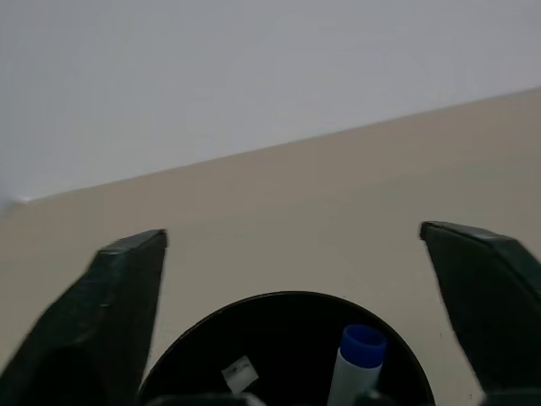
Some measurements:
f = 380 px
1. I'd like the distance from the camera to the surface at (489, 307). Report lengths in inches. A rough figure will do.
roughly 3 in
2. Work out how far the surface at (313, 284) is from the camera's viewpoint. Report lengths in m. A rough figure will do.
roughly 0.29 m
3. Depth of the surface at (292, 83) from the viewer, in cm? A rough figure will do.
roughly 56 cm
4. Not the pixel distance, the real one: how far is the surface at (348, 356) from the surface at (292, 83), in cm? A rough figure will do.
roughly 46 cm
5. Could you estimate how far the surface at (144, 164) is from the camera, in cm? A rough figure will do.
roughly 62 cm
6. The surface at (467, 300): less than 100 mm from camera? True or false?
true
